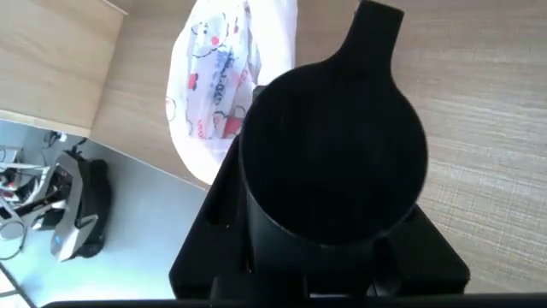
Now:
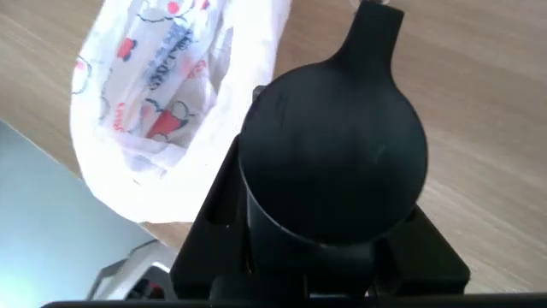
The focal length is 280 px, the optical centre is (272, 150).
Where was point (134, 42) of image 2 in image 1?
[196, 75]
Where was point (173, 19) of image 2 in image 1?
[217, 49]
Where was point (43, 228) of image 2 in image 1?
[175, 251]
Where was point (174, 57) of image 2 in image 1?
[225, 75]
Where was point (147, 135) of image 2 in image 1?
[222, 137]
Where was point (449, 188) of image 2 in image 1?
[468, 96]
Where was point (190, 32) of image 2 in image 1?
[231, 53]
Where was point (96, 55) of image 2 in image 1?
[176, 92]
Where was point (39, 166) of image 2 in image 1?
[160, 203]
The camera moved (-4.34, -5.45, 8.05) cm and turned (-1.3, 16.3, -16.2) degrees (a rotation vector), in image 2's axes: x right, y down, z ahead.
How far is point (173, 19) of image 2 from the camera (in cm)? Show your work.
Match in image 1: (217, 49)
Lens distortion: small
With the camera's turn undone = (217, 49) rotated by (1.3, -16.3, 16.2) degrees = (163, 8)
Disparity in y = 8 − 19 = -11 px
Pixels from centre = 8 − 150 = -142 px
Depth = (focal length × move down − pixels from centre × move ahead) ÷ disparity = (280 × (-5.45) − (-142) × 8.05) ÷ (-11) = (-1526 − (-1143.1)) ÷ (-11) = -382.9 ÷ (-11) = 34.8 cm
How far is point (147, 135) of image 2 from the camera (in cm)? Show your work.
Match in image 1: (222, 137)
Lens distortion: small
With the camera's turn undone = (222, 137) rotated by (1.3, -16.3, 16.2) degrees = (141, 102)
Disparity in y = 102 − 135 = -33 px
Pixels from centre = 102 − 150 = -48 px
Depth = (focal length × move down − pixels from centre × move ahead) ÷ disparity = (280 × (-5.45) − (-48) × 8.05) ÷ (-33) = (-1526 − (-386.4)) ÷ (-33) = -1139.6 ÷ (-33) = 34.5 cm
